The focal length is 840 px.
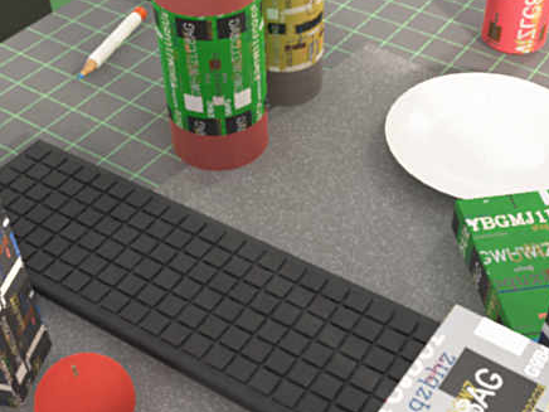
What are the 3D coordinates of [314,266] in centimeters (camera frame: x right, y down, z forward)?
(3.1, 4.7, 64.2)

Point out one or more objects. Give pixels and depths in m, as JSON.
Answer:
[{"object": "keyboard", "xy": [209, 297], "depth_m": 0.619}, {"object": "marker", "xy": [113, 40], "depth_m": 0.883}]

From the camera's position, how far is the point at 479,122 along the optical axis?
0.781m

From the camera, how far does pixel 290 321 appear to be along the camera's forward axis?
60.0 centimetres

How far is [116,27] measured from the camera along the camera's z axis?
0.925m

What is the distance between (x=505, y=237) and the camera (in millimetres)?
635

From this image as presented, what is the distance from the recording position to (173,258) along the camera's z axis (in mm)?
652

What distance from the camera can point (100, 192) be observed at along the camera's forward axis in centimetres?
71.0

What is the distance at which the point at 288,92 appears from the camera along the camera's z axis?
0.802m

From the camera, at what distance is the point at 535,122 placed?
2.543ft
